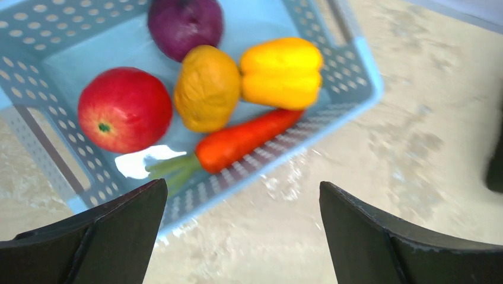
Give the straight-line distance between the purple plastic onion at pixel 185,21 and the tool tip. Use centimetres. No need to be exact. 17 cm
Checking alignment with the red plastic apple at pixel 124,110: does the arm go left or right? Left
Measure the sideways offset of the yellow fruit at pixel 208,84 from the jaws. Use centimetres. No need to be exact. 3 cm left
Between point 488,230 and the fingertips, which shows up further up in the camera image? The fingertips
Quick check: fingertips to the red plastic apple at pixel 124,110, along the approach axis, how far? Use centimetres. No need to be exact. 8 cm
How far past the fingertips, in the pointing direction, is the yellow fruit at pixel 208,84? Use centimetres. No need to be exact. 11 cm
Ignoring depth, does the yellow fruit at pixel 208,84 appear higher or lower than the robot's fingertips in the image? Higher
